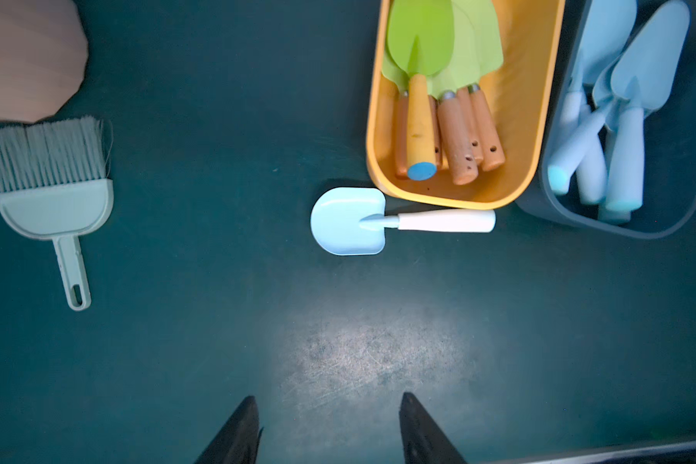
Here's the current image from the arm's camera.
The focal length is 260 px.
How far is the lime-green shovels at pixel (443, 52) from me, looking through this camera?
Options: 26.7 cm | 53.0 cm | 105.2 cm
26.7 cm
Gripper needs to face the lime-green shovels at pixel (443, 52). What's the shift across and up/down?
Options: left 11.8 cm; down 13.3 cm | right 11.8 cm; down 13.3 cm | left 11.8 cm; up 13.3 cm | right 11.8 cm; up 13.3 cm
right 11.8 cm; up 13.3 cm
